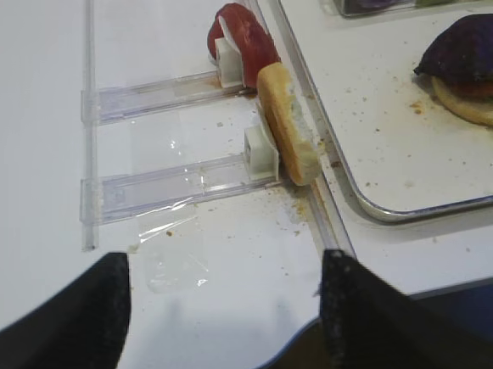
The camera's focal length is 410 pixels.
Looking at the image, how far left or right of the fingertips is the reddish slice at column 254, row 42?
2.7 cm right.
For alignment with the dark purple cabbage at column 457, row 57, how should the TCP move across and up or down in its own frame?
18.1 cm right, 4.4 cm up.
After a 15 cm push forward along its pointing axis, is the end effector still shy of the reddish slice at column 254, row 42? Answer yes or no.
Yes.
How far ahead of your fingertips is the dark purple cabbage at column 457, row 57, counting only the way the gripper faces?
About 22.9 cm.
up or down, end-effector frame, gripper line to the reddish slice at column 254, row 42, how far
5.3 cm up.
